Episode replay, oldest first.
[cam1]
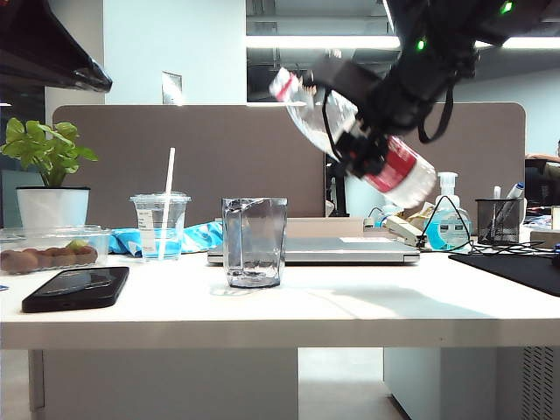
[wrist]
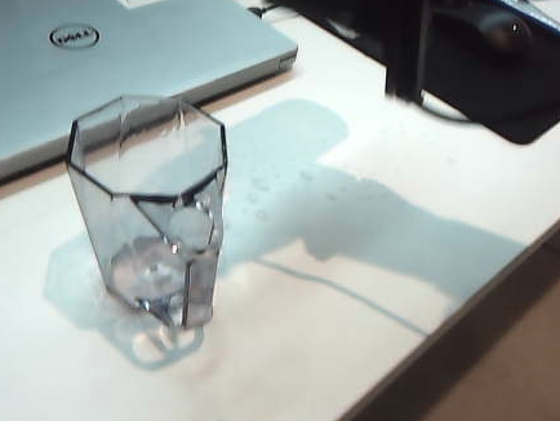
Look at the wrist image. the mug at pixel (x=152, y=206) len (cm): 11.9
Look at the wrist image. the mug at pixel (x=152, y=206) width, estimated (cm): 6.9
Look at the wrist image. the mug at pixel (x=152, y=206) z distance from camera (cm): 26.3
